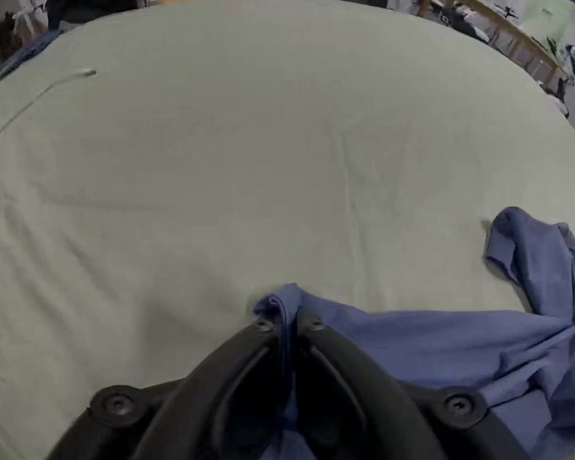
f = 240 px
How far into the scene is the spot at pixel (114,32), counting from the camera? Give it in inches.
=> Roughly 10.1 inches.
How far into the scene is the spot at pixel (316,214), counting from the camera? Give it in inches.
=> Roughly 5.5 inches.
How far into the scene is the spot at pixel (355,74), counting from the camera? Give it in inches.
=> Roughly 8.3 inches.
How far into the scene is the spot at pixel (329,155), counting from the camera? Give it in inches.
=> Roughly 6.2 inches.
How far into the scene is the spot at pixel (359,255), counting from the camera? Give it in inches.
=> Roughly 5.2 inches.
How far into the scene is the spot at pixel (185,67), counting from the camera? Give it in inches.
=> Roughly 7.6 inches.
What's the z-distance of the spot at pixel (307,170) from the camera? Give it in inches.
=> Around 6.0 inches.
